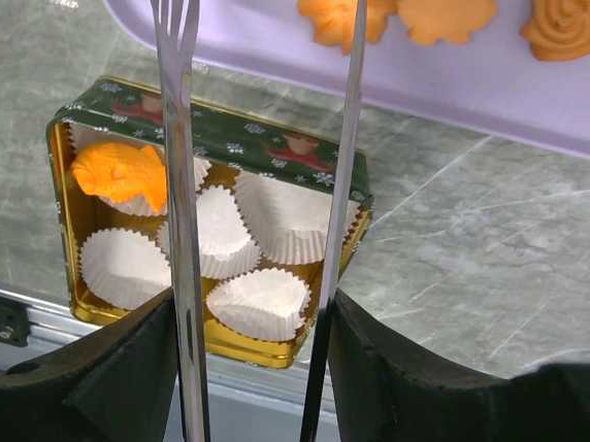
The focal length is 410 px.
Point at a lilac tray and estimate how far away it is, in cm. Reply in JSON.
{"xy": [485, 85], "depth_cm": 20.6}
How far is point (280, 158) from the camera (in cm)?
20.9
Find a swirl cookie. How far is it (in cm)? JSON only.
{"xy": [556, 31], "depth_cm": 17.7}
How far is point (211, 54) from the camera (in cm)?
20.8
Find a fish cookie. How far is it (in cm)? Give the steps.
Pixel: (432, 21)
Endpoints: (403, 23), (488, 23)
Apparent size = 488 − 403 = 85 px
True size ≈ 3.6 cm
Depth = focal length × true size / apparent size = 410 × 3.6 / 85 = 17.4 cm
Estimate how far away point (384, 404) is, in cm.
7.2
